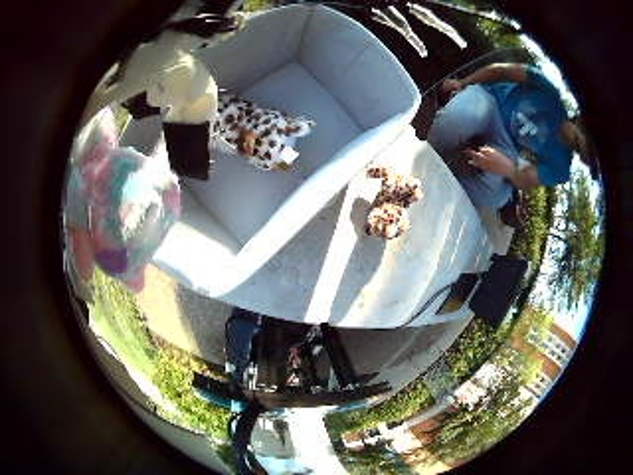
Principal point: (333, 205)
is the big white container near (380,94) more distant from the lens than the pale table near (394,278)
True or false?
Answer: false
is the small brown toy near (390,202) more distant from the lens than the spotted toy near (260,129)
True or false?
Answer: true
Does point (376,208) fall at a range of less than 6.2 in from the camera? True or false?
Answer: false
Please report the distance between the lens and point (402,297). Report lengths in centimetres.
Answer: 43.3 cm, roughly.
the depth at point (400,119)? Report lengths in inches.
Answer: It's roughly 5.8 in from the lens.
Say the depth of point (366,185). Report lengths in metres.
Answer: Maybe 0.309 m.
